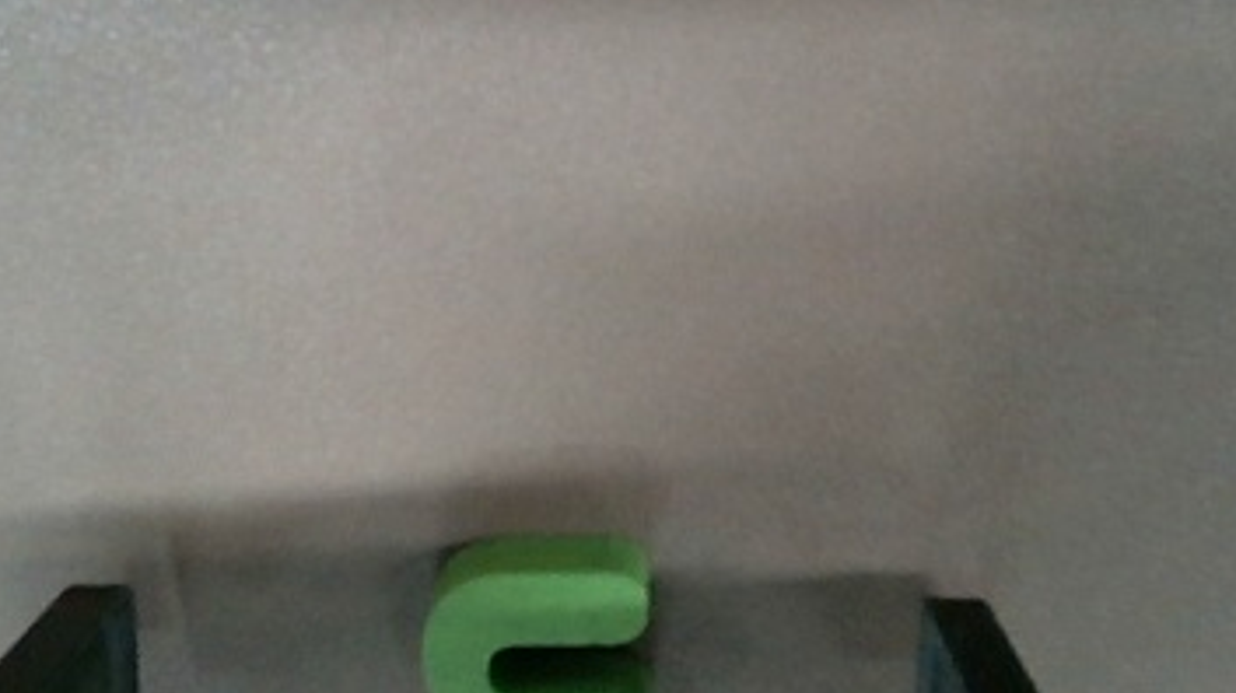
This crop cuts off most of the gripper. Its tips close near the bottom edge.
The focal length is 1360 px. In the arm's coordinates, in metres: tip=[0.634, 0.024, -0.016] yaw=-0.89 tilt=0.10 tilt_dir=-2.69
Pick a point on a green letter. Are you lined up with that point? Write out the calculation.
Green letter: at (530, 652)
Going straight down, the gripper lands at: (527, 664)
Offset right in the image ≈ 0.001 m
Offset up in the image ≈ 0.009 m
Image right, in the arm's axes = (cos(yaw), sin(yaw)) = (cos(-0.89), sin(-0.89)) = (0.629, -0.777)
Image up, in the arm's axes = (-sin(yaw), cos(yaw)) = (0.777, 0.629)
Move = offset right * image right + offset up * image up = 0.001 * (0.629, -0.777) + 0.009 * (0.777, 0.629) = (0.008, 0.005) m
Target = tip + move = (0.634, 0.024) + (0.008, 0.005) = (0.642, 0.029) m
Distance to move = sqrt(0.008^2 + 0.005^2) = 0.009 m
Lined up (within 0.02 m)? 0.009 < 0.02, so yes
